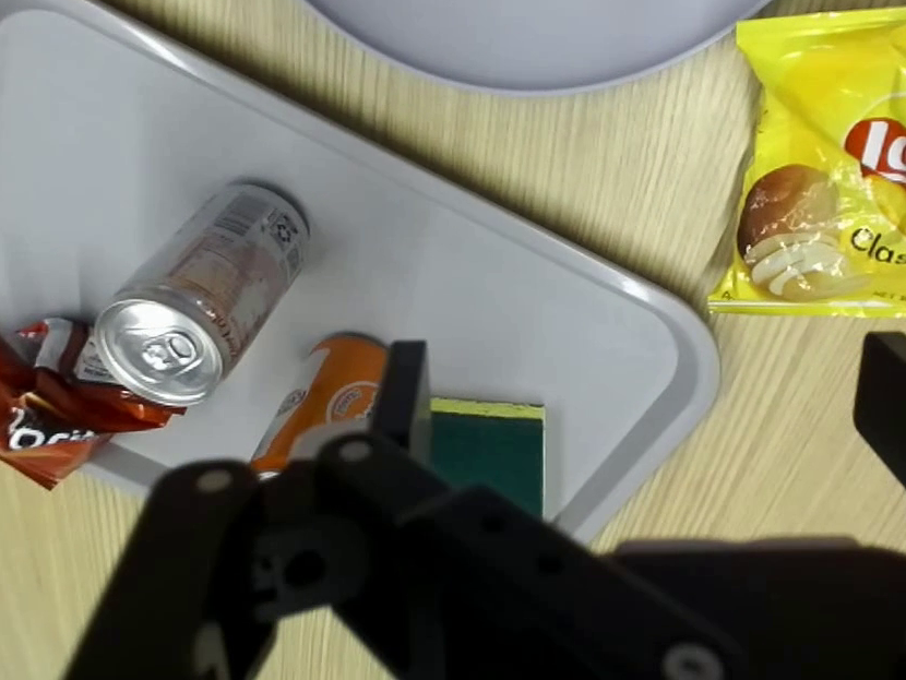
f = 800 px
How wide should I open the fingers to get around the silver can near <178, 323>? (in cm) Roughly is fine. 5 cm.
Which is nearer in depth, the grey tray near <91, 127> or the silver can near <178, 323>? The silver can.
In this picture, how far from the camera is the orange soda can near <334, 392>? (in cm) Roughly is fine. 40 cm.
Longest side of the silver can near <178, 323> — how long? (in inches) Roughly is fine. 4 in.
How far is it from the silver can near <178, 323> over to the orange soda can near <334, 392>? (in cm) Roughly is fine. 10 cm.
